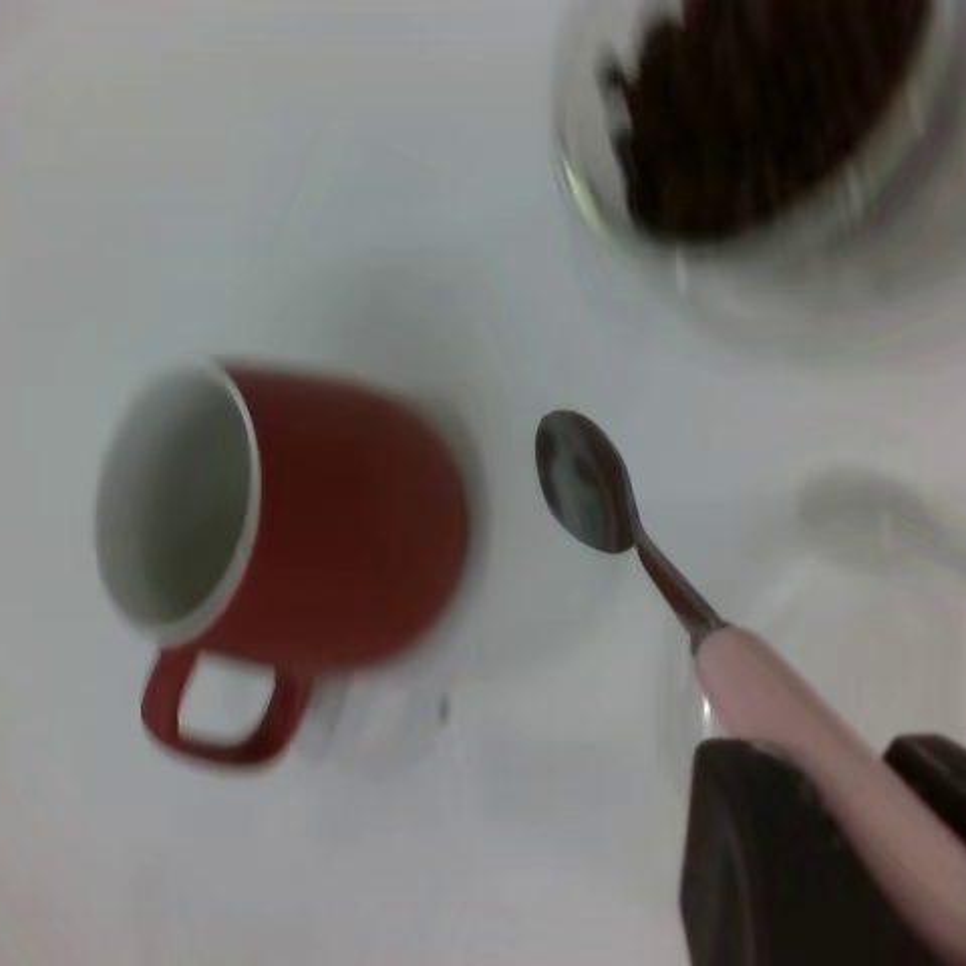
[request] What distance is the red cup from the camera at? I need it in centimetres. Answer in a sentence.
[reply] The estimated depth of the red cup from the camera is 31.9 centimetres.
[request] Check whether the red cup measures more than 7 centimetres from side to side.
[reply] yes
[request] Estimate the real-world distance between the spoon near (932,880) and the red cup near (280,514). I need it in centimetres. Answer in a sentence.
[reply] The vector from the spoon near (932,880) to the red cup near (280,514) has a length of 21.9 centimetres.
